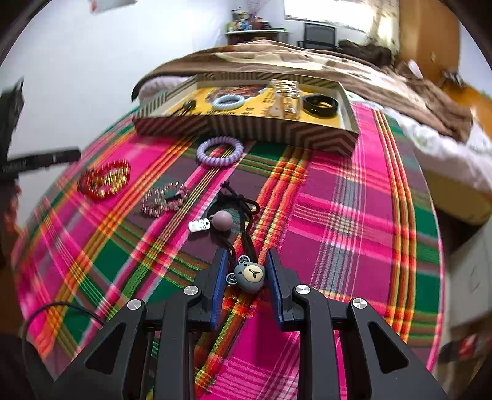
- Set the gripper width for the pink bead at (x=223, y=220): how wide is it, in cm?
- 1.5 centimeters.
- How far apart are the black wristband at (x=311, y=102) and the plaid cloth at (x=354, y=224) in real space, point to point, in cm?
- 22.8 centimeters.
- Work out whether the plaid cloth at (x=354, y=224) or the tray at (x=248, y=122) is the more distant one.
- The tray.
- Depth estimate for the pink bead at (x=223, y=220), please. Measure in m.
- 0.137 meters.
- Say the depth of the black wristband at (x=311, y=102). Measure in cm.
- 26.6 centimeters.
